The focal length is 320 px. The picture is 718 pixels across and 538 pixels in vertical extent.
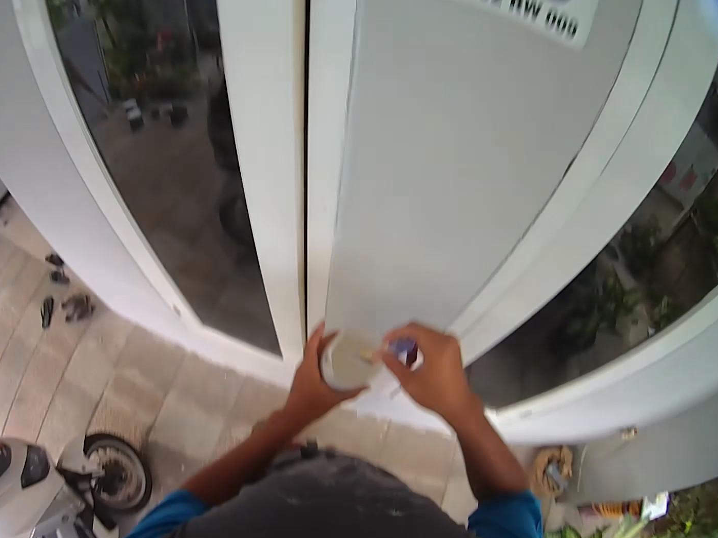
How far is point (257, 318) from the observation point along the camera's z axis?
5.556 ft

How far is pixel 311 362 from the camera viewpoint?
444mm

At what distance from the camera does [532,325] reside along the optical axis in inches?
64.70

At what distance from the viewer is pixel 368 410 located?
153.7 cm

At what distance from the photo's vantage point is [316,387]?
0.438m

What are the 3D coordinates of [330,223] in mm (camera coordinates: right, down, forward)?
(-40, -65, 448)

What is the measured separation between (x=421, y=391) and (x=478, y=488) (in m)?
0.231

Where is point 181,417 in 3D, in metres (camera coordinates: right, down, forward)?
(-0.909, 0.790, 1.332)

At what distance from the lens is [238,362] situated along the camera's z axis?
1.529 meters

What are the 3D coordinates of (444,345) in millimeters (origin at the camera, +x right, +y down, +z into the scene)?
(94, 83, 331)

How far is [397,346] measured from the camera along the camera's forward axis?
1.172 ft

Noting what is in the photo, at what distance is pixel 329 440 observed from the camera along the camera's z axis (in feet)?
4.622

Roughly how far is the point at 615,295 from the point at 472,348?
1477mm

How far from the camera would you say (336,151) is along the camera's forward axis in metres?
0.343
